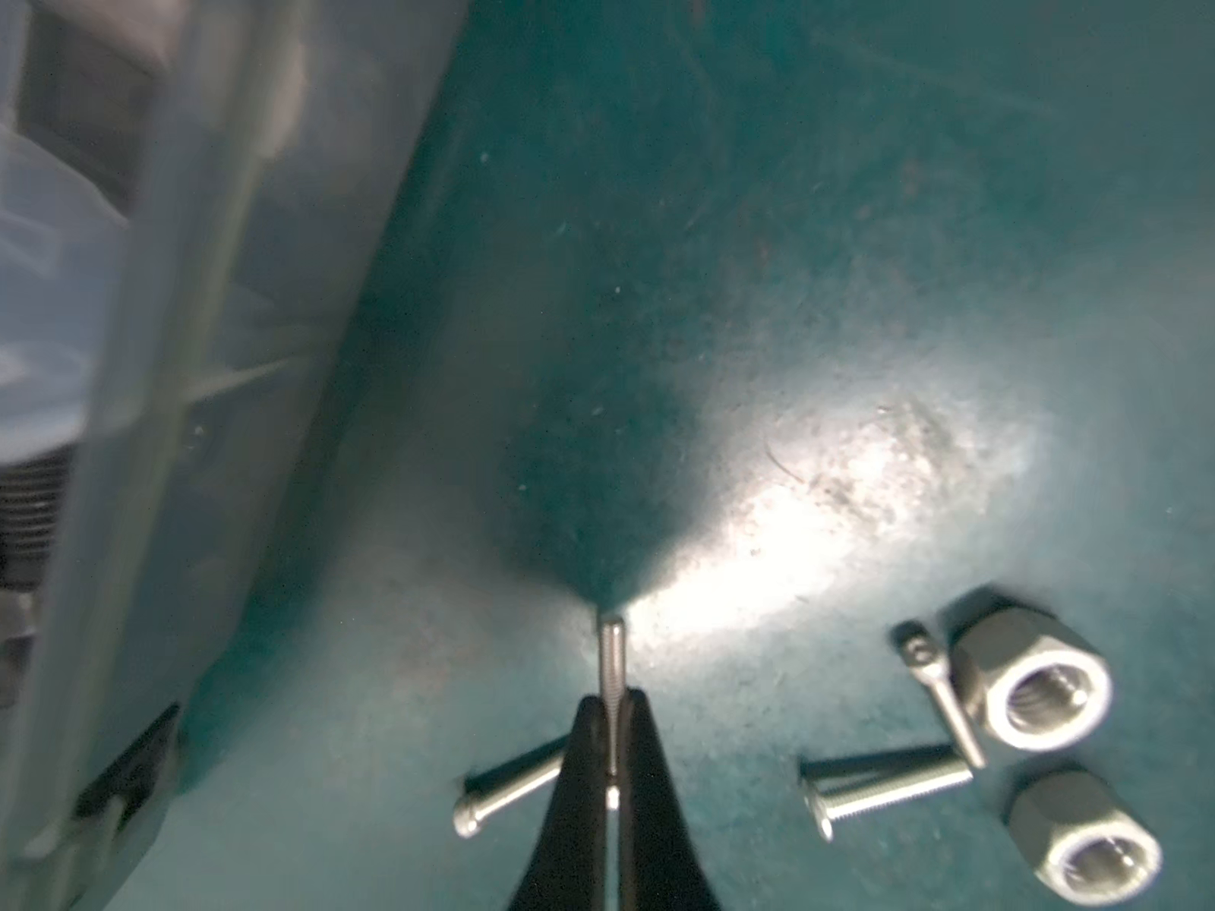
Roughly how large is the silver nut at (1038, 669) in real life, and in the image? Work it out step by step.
True span ~ 2.5 cm
Edge pixels: (988, 731), (1071, 630)
Span in the image = sqrt((1071 - 988)**2 + (731 - 630)**2) = 131 px
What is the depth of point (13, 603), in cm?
9.0
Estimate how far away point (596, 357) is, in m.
0.095
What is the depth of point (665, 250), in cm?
8.9
